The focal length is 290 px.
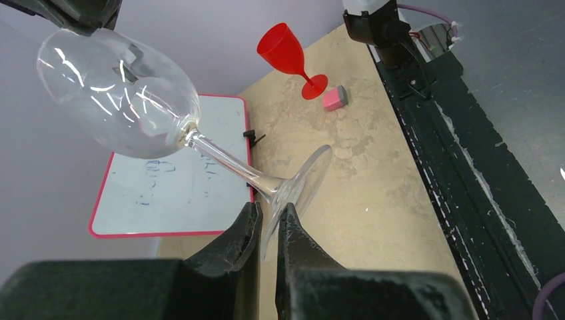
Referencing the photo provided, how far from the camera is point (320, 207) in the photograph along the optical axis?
536mm

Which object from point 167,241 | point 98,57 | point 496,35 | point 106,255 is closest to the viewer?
point 98,57

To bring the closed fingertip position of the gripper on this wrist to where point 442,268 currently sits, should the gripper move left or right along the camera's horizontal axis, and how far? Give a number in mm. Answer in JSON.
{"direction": "right", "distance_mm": 214}

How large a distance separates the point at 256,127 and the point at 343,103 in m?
0.265

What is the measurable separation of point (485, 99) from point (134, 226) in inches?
24.64

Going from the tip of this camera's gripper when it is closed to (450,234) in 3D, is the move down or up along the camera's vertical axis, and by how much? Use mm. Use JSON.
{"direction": "down", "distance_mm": 72}

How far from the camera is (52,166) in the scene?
0.684m

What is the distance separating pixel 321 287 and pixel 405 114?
0.534m

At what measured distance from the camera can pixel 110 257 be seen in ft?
2.325

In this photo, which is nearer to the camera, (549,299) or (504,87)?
(549,299)

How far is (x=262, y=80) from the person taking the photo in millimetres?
874

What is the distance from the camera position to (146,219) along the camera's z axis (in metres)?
0.534

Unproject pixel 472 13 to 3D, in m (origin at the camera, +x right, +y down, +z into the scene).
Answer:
(0.340, -0.273, 0.518)

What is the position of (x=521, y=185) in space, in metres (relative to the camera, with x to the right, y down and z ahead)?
(0.297, 0.028, 0.358)

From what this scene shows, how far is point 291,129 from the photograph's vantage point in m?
0.689

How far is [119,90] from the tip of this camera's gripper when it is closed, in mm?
108

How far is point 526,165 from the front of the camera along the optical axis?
0.365 meters

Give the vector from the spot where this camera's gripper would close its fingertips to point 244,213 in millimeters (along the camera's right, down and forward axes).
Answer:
(-11, -3, -23)

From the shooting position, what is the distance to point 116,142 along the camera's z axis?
0.539 ft

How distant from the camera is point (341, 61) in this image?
2.266 feet

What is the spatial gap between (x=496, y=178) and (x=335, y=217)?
245mm

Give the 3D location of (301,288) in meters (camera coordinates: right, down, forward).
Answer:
(0.002, 0.014, 0.031)

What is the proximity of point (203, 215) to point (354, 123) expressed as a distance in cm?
35.4

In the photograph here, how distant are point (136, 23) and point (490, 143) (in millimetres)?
855

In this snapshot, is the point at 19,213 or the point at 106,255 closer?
the point at 19,213

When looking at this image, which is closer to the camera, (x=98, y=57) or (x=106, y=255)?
(x=98, y=57)

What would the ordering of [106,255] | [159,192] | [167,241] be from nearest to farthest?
[159,192] → [106,255] → [167,241]
